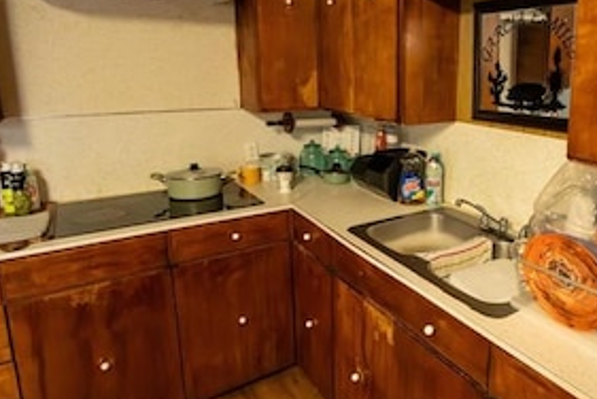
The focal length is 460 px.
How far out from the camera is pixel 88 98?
2400mm

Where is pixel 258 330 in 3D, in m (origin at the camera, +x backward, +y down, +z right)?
(-2.29, 0.57, -0.12)

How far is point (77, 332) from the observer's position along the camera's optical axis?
205 cm

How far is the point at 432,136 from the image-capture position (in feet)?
6.58

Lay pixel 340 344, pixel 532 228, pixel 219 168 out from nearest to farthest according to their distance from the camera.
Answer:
pixel 532 228 < pixel 340 344 < pixel 219 168

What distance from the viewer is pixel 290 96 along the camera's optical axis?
7.63 feet

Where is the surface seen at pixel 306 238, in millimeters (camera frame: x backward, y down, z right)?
(-2068, 157, 83)

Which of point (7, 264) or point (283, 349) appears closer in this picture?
point (7, 264)

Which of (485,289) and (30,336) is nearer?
(485,289)

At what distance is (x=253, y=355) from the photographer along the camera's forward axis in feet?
7.59

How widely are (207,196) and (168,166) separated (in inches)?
14.4

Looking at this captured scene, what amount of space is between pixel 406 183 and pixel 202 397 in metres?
1.27

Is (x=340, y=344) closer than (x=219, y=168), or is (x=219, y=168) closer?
(x=340, y=344)

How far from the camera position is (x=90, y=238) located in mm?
1966

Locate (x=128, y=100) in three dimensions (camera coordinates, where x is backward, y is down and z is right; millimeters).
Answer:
(-2458, -485, -713)

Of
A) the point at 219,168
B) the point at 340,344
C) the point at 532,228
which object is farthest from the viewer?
the point at 219,168

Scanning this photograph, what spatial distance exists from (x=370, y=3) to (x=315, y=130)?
3.37ft

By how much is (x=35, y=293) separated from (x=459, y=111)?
5.46 ft

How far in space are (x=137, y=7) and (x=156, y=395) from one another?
5.58 ft

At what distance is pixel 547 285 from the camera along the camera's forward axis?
100 centimetres

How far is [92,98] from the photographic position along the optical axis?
2.41m

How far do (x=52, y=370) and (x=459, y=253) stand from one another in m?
1.52

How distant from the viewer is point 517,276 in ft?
4.08
